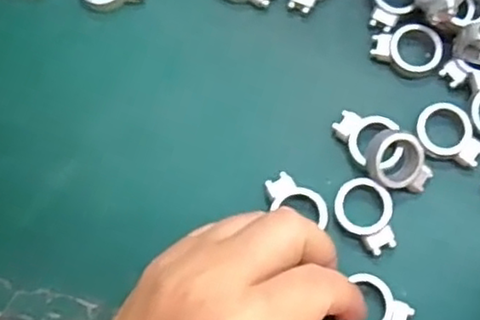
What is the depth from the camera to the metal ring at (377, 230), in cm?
29.3
